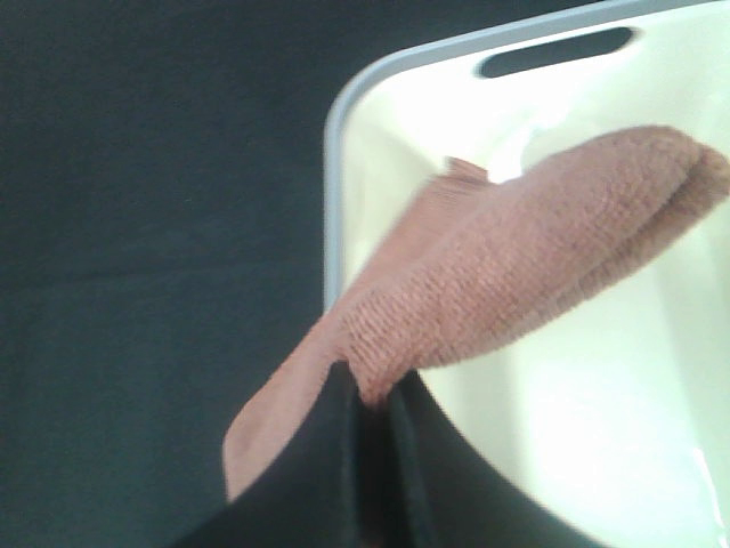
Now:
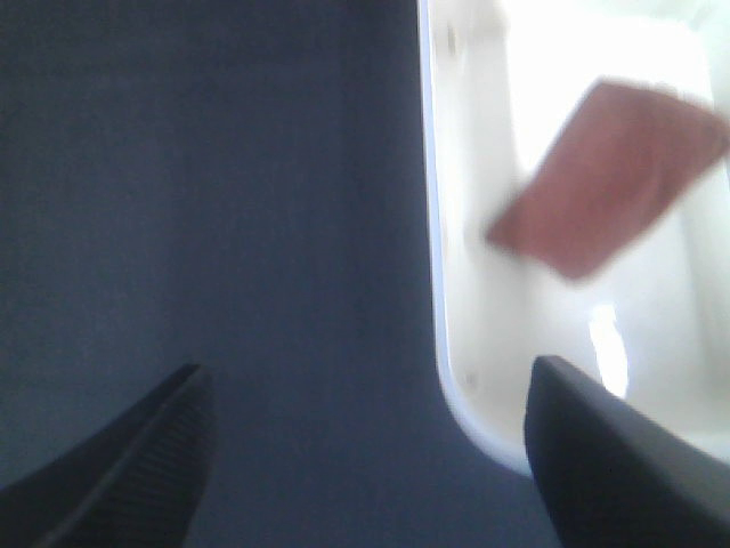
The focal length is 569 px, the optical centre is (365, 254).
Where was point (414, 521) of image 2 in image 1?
out of view
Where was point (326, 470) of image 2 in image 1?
out of view
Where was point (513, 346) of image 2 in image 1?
out of view
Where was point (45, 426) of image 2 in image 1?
out of view
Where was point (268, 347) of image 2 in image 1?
out of view
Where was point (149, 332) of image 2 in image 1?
out of view
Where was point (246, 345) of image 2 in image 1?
out of view
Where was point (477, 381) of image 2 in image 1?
out of view
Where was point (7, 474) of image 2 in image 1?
out of view
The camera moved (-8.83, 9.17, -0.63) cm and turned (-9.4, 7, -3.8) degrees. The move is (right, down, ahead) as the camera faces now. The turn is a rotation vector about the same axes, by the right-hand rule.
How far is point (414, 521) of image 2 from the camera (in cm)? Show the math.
Match in image 1: out of view, so can't triangulate
Depth by eye ~ 43.5 cm
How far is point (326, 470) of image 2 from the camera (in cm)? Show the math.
Match in image 1: out of view, so can't triangulate
Depth by eye ~ 45.1 cm
